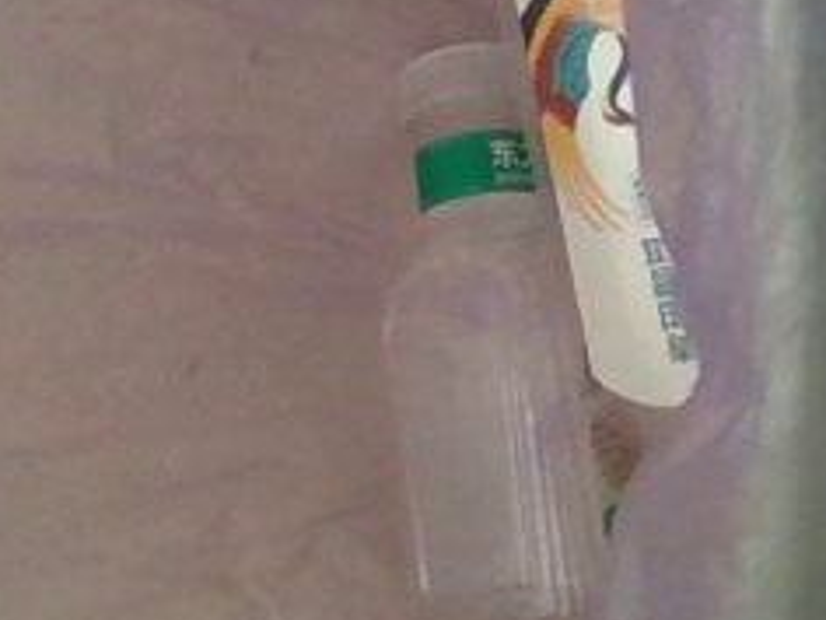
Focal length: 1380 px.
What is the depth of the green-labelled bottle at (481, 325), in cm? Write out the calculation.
Real size ~ 15.6 cm
Edges: (447, 48), (518, 618)
Size in pixels = sqrt((518 - 447)**2 + (618 - 48)**2) = 574 px
Distance = focal length * real size / size in pixels = 1380 * 15.6 / 574 = 37.5 cm
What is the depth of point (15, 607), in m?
0.30
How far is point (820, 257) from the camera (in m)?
0.07
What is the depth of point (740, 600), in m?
0.07
